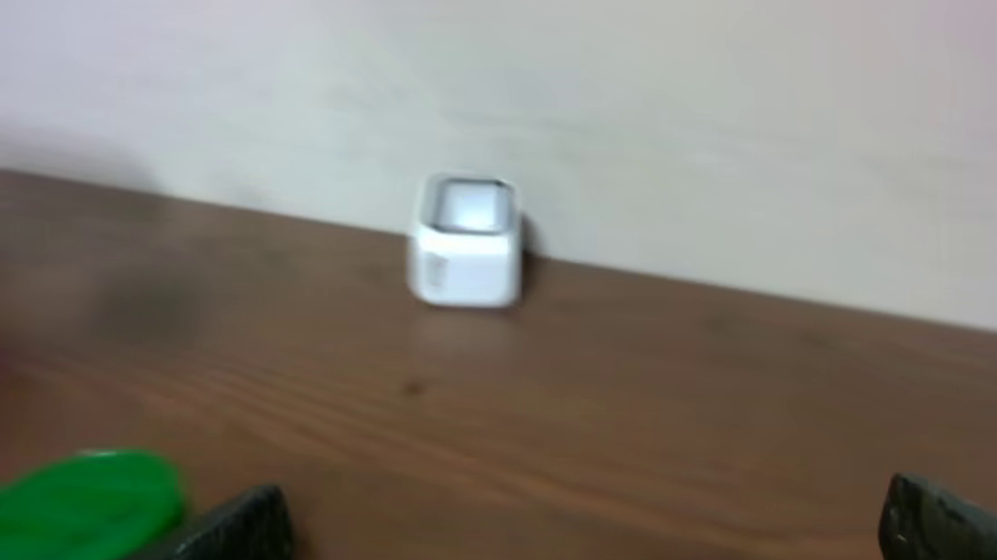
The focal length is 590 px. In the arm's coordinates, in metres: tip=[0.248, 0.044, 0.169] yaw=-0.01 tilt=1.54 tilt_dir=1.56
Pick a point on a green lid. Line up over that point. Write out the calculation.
Green lid: pixel (98, 502)
Going straight down, the gripper lands: below the image
Error right in the image ≈ -0.167 m
Error up in the image ≈ 0.086 m
Image right, in the arm's axes = (cos(yaw), sin(yaw)) = (cos(-0.01), sin(-0.01)) = (1.000, -0.010)
Image up, in the arm's axes = (-sin(yaw), cos(yaw)) = (0.010, 1.000)
Move = error right × image right + error up × image up = -0.167 × (1.000, -0.010) + 0.086 × (0.010, 1.000) = (-0.166, 0.088) m
Goal = tip + move = (0.248, 0.044) + (-0.166, 0.088) = (0.082, 0.132) m
Length of the move = √((-0.166)² + 0.088²) = 0.188 m
Already lined up (within 0.02 m)? 0.188 ≥ 0.02, so no
